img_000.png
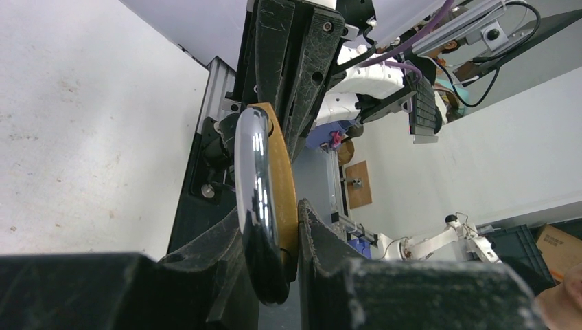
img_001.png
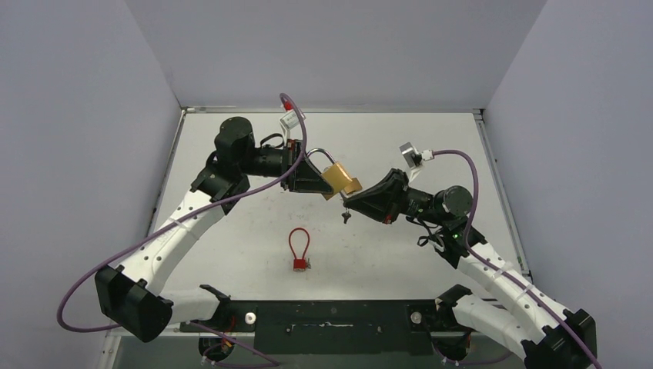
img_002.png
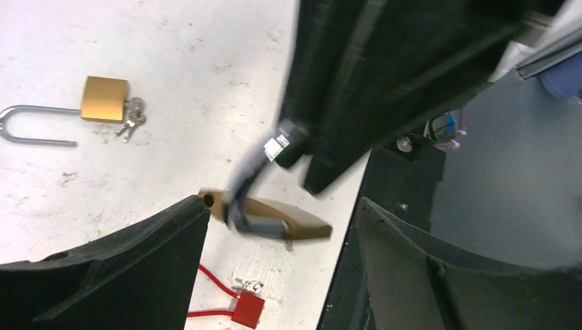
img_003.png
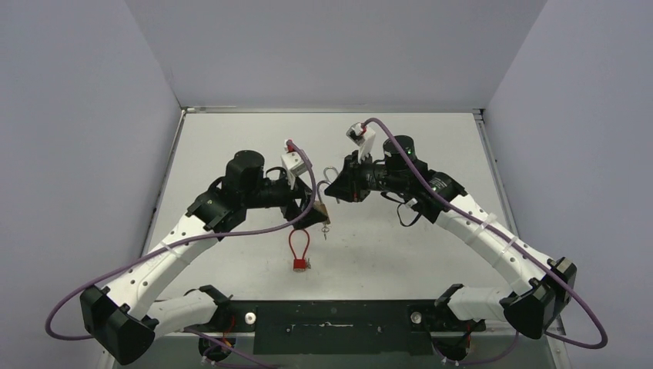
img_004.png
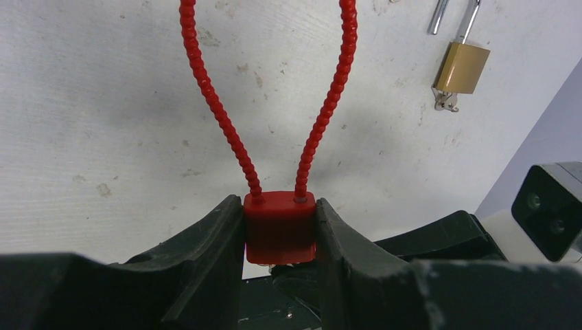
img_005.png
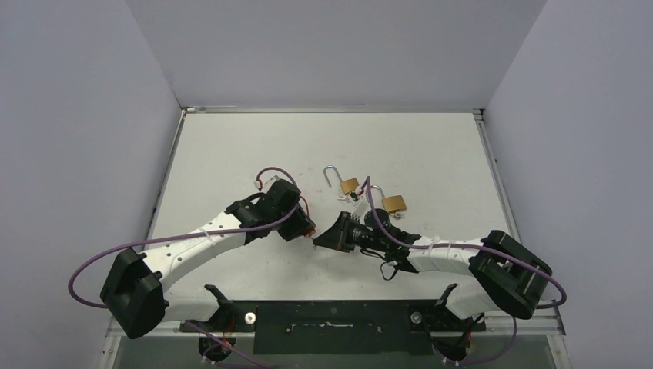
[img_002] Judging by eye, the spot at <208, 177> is 39.2 centimetres from the camera.
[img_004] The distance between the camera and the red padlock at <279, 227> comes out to 12.9 centimetres.
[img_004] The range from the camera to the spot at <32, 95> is 15.9 centimetres.
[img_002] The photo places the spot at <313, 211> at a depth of 42.4 centimetres.
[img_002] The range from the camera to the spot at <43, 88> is 35.9 centimetres.
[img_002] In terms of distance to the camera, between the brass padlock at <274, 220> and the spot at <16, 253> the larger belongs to the spot at <16, 253>.
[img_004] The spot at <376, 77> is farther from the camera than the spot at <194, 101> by 7.8 centimetres.
